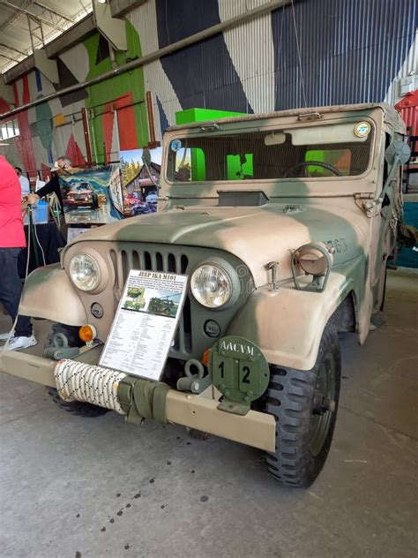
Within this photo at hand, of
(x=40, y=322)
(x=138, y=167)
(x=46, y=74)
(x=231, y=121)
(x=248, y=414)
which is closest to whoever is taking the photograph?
(x=248, y=414)

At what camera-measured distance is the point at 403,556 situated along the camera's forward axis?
1.54m

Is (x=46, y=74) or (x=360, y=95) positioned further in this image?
(x=46, y=74)

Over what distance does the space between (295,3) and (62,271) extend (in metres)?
7.29

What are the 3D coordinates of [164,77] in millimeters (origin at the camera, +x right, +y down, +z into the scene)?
(-1111, -5025, 10461)

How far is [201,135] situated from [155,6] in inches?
359

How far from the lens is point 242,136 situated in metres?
2.80

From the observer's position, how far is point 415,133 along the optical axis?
6355mm

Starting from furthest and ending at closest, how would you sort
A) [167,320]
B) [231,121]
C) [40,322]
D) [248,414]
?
[40,322], [231,121], [167,320], [248,414]

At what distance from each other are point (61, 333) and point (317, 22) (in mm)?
7254

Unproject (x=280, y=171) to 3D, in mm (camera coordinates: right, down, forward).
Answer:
(461, -687, 2691)

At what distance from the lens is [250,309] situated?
1655mm

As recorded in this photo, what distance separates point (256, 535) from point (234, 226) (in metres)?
1.29

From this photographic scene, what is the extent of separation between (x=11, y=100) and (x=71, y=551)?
67.8 feet

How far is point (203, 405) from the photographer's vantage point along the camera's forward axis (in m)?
1.55

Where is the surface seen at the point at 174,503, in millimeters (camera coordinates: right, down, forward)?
(-153, 985, 1841)

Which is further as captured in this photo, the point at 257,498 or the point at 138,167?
the point at 138,167

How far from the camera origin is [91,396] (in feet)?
5.87

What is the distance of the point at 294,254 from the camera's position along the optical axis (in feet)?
6.09

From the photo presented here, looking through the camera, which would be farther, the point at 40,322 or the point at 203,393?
the point at 40,322

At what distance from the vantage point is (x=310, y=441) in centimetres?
181

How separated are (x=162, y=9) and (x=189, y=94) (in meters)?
2.09

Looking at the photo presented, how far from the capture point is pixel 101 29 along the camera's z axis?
10.9 meters
